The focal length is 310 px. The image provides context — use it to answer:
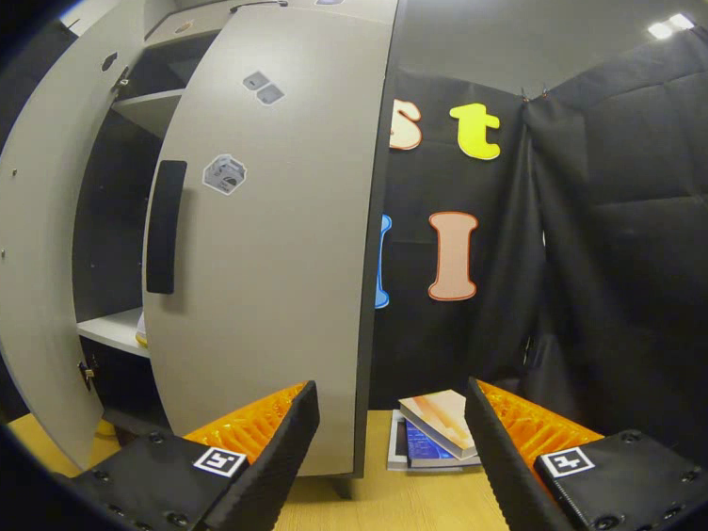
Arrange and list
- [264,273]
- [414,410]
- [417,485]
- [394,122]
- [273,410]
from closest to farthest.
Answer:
[273,410], [264,273], [417,485], [414,410], [394,122]

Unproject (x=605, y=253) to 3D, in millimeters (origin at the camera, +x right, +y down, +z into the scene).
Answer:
(630, -31, 562)

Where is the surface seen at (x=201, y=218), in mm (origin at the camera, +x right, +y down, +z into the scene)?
(-165, -55, 290)

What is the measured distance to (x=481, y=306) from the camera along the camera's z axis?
95.0 cm

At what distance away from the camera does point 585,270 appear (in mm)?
651

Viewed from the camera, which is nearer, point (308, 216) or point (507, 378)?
point (308, 216)

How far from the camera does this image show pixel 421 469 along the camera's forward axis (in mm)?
522

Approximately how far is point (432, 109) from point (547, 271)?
75.3 cm

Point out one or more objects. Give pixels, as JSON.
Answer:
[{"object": "white shelf", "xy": [110, 330]}, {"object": "board", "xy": [393, 525]}]

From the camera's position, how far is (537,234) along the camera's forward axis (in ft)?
2.857

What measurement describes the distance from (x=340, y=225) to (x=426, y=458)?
58.0 centimetres

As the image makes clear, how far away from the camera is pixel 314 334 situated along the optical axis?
342 mm

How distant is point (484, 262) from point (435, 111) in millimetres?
628

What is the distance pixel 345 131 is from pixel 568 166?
753 mm

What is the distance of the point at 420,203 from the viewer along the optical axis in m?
0.908

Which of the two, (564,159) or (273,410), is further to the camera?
(564,159)

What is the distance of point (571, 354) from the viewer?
0.693 metres

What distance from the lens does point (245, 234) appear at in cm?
30.8
